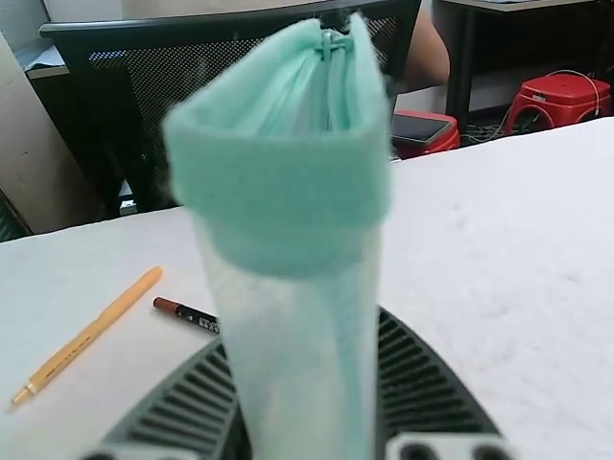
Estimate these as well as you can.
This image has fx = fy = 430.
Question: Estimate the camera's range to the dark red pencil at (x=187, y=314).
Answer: It's roughly 31.5 cm from the lens.

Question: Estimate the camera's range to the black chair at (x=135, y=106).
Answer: It's roughly 58.8 cm from the lens.

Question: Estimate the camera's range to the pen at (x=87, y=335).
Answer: It's roughly 31.6 cm from the lens.

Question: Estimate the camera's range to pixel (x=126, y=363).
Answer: It's roughly 29.5 cm from the lens.

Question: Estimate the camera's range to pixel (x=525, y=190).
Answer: It's roughly 39.1 cm from the lens.

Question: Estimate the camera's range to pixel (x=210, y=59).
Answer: It's roughly 56.0 cm from the lens.

